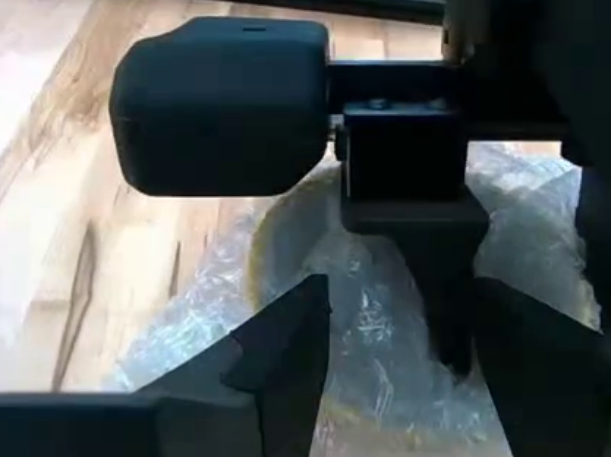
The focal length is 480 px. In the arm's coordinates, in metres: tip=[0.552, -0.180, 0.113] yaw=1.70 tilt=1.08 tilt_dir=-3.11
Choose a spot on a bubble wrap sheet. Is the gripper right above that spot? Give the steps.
Bubble wrap sheet: pixel (409, 421)
Spot straight below the gripper: (345, 443)
Gap right in the picture ≈ 0.002 m
Gap up in the picture ≈ -0.022 m (measured in the arm's xy plane; from this camera angle, the point appears above the landing spot)
Picture right, in the arm's axes = (cos(yaw), sin(yaw)) = (cos(1.70), sin(1.70)) = (-0.129, 0.992)
Picture up, in the arm's axes = (-sin(yaw), cos(yaw)) = (-0.992, -0.129)
Move = gap right · picture right + gap up · picture up = 0.002 · (-0.129, 0.992) + (-0.022) · (-0.992, -0.129) = (0.022, 0.005) m
Target = tip + move = (0.552, -0.180) + (0.022, 0.005) = (0.574, -0.175) m
Length of the move = √(0.022² + 0.005²) = 0.023 m
Lined up (within 0.02 m)? 0.023 ≥ 0.02, so no
